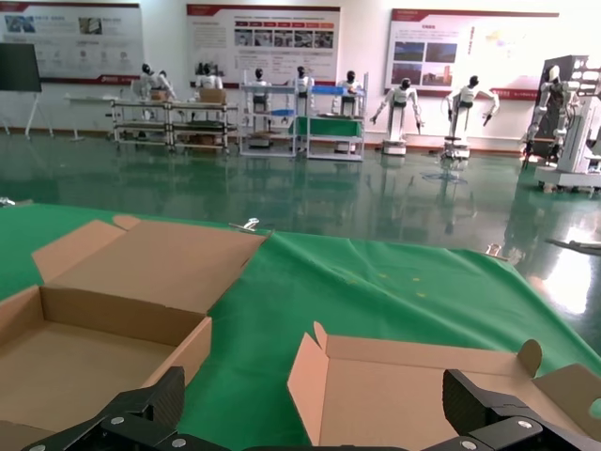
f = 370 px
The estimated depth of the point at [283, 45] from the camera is 536.1 centimetres.
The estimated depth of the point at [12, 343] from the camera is 43.6 centimetres.
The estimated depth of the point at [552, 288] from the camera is 193.4 centimetres.
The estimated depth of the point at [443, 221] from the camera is 292.9 centimetres.
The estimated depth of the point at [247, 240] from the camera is 59.5 centimetres.
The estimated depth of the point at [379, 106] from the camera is 522.3 centimetres.
